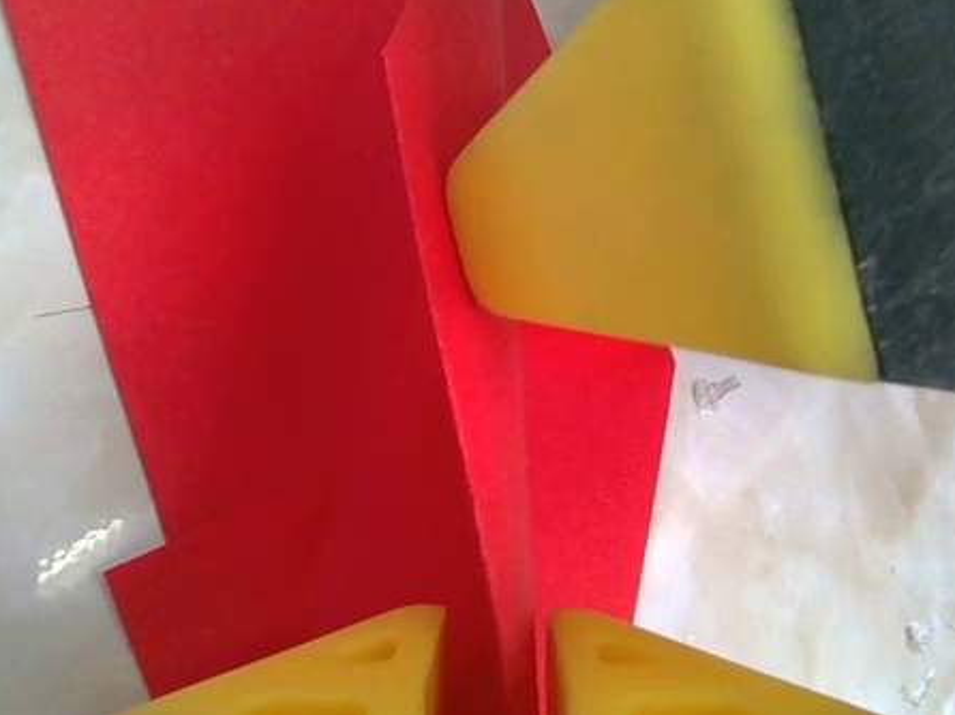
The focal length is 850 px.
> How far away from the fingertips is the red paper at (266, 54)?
8.7 cm
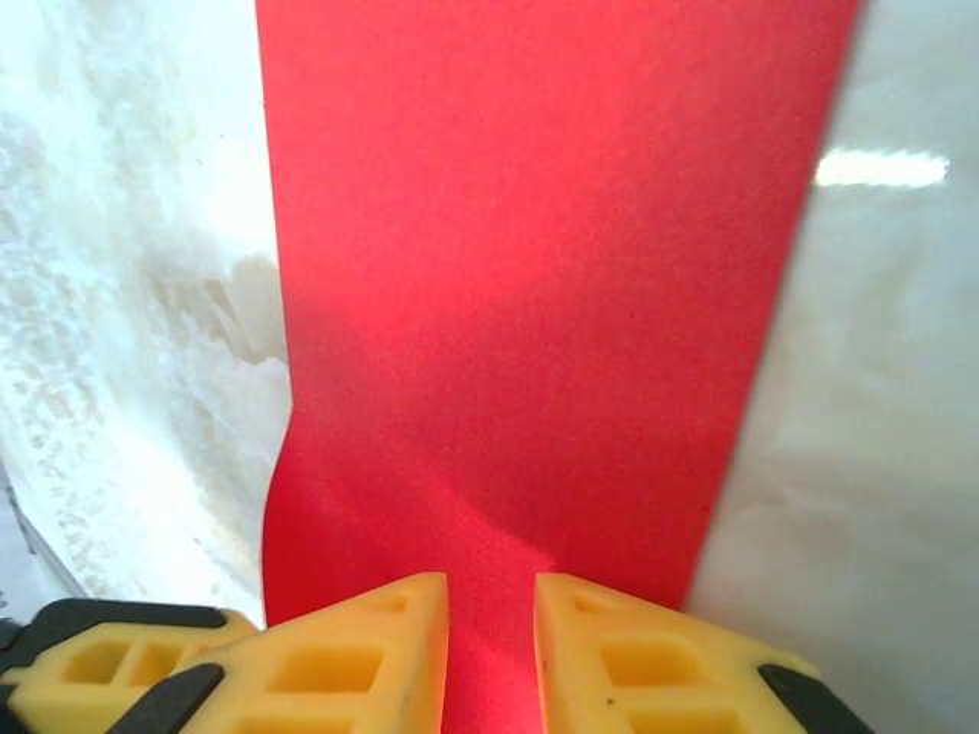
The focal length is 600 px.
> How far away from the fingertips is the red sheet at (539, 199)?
6.0 cm
